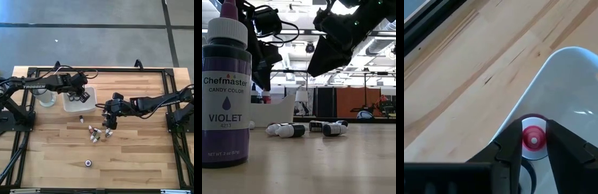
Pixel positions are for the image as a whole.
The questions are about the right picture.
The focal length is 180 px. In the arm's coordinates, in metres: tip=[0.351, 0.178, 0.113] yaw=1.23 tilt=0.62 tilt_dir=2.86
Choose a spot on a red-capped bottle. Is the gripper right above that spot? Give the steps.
Red-capped bottle: at (534, 138)
Spot straight below the gripper: (536, 128)
Gap right in the image ≈ -0.002 m
Gap up in the image ≈ -0.006 m
Image right, in the arm's axes = (cos(yaw), sin(yaw)) = (cos(1.23), sin(1.23)) = (0.334, 0.942)
Image up, in the arm's axes = (-sin(yaw), cos(yaw)) = (-0.942, 0.334)
Move = gap right · image right + gap up · image up = -0.002 · (0.334, 0.942) + (-0.006) · (-0.942, 0.334) = (0.005, -0.004) m
Goal = tip + move = (0.351, 0.178) + (0.005, -0.004) = (0.356, 0.174) m
Distance to move = √(0.005² + (-0.004)²) = 0.006 m
Lined up (within 0.02 m)? 0.006 < 0.02, so yes
